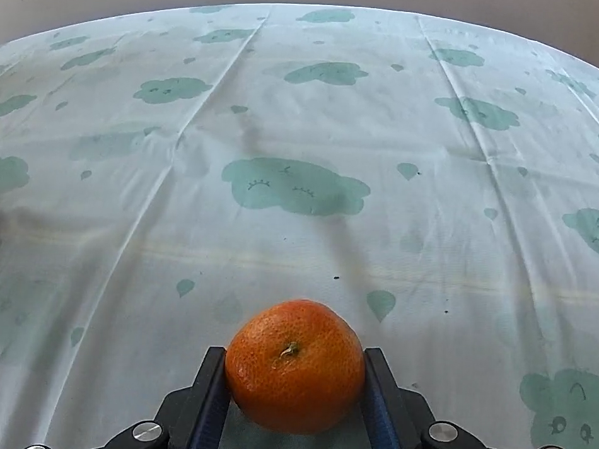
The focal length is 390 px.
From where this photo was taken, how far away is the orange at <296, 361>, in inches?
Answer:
3.9 inches.
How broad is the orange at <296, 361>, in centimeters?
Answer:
3.8 centimeters.
